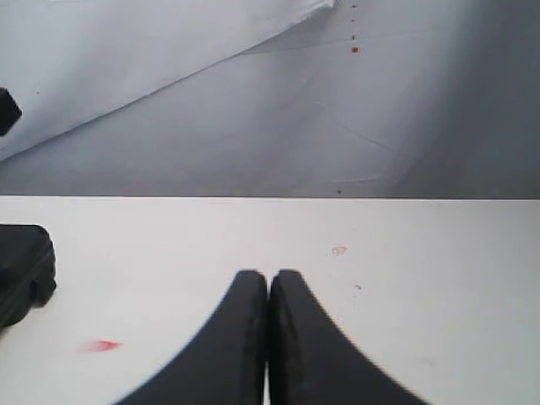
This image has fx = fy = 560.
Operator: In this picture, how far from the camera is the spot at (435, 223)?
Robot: 25.9 in
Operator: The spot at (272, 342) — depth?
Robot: 4.0 in
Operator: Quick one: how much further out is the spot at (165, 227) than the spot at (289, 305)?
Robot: 21.7 in
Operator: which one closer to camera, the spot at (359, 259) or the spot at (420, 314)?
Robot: the spot at (420, 314)
